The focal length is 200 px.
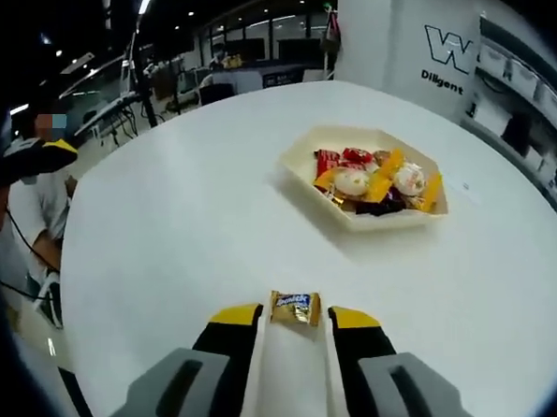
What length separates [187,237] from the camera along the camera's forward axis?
7.38 inches

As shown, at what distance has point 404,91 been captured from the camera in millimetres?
1716

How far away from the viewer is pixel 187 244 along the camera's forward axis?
0.595 feet

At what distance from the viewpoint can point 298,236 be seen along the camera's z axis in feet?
0.598

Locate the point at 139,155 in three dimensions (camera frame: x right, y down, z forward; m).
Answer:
(-0.312, -0.121, 0.350)

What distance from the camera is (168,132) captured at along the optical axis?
0.423 metres

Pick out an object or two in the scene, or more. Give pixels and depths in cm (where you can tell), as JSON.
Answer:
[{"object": "person", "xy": [34, 199]}, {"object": "gold-wrapped candy", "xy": [295, 308], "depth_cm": 12.4}, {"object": "cream container", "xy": [304, 152], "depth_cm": 25.8}, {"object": "white table", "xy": [168, 226], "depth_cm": 19.9}]

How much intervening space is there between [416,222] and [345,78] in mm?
2581

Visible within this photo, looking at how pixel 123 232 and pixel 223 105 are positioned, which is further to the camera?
pixel 223 105

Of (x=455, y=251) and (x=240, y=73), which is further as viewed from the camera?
(x=240, y=73)

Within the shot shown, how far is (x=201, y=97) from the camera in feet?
7.501

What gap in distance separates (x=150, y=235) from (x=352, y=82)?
8.594ft

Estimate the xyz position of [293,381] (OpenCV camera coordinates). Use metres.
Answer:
(0.008, 0.115, 0.095)

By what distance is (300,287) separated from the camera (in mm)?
147

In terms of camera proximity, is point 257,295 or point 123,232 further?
point 123,232

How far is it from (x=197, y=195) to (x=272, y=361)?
0.653 ft

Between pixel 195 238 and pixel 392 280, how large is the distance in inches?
7.49

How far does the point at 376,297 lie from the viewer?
0.133 metres
